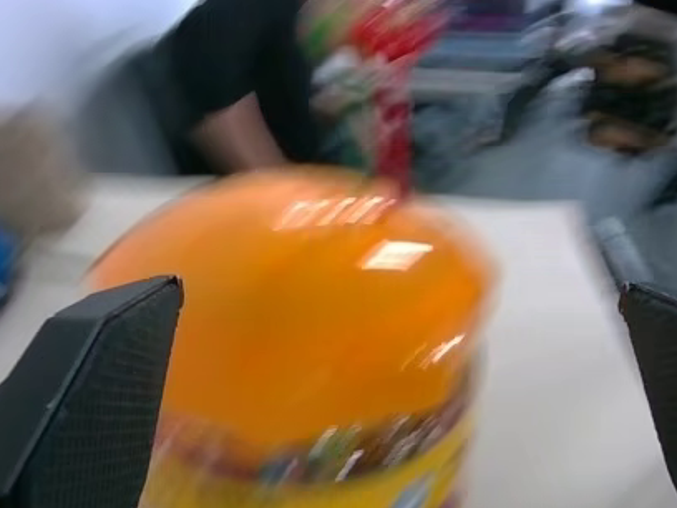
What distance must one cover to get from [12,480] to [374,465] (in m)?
0.160

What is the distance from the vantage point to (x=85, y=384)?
2.69 inches

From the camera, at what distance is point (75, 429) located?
2.62 inches

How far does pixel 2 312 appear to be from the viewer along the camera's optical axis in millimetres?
543

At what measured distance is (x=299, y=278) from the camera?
0.204 meters

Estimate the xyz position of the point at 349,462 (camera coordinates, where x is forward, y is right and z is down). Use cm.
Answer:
(20.2, 0.3, 6.4)

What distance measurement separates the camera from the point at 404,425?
0.666 feet

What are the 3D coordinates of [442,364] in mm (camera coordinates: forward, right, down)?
(203, 32, 34)

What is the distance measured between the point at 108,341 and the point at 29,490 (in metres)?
0.019

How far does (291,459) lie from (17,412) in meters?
0.143

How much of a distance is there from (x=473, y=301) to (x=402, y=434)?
4.8cm

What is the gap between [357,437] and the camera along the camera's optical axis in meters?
0.198

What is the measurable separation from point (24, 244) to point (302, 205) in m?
0.515

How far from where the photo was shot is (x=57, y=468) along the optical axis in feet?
0.207

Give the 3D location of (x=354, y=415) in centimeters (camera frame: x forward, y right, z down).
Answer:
(19.5, 0.5, 4.8)

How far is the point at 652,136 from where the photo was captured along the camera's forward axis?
0.324 metres

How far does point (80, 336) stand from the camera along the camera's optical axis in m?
0.073
